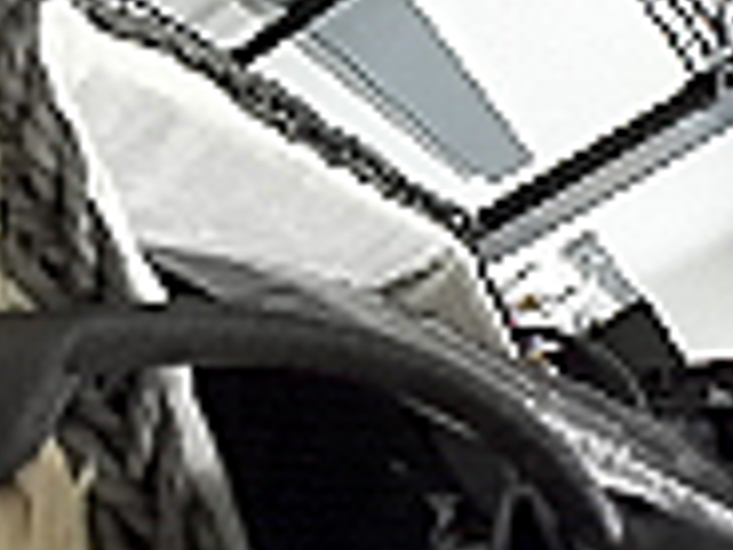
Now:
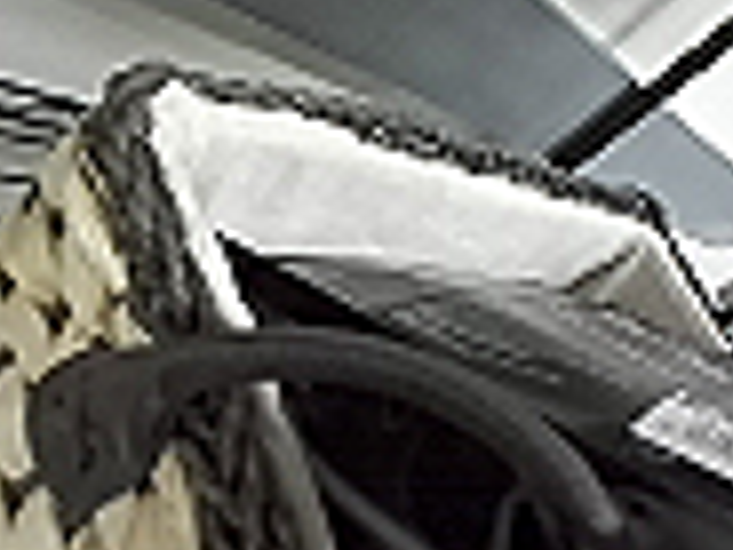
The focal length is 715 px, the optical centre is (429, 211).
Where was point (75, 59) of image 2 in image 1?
out of view
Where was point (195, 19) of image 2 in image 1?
out of view
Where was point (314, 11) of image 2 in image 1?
out of view
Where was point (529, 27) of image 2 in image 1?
out of view
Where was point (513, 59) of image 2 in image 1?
out of view
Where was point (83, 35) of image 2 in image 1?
out of view
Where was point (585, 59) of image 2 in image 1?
out of view
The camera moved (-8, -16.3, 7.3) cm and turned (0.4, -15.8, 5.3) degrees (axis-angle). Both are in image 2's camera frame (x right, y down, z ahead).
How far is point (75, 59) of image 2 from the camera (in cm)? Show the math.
In image 1: out of view, so can't triangulate
Depth by eye: about 47.6 cm
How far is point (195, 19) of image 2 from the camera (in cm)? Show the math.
In image 1: out of view, so can't triangulate
Depth by eye: about 49.2 cm
